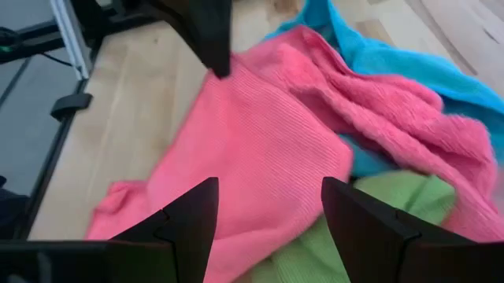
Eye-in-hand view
Query: Which is nearer to the fingers' tips: the blue towel @ [373, 58] or the green towel @ [307, 262]?
Result: the green towel
Query: What's the z-distance of the pink towel @ [257, 140] from the camera?
Result: approximately 19.1 centimetres
Query: From the jaws, how far left or right is the pink towel @ [257, 140]?
Result: left: 0.5 centimetres
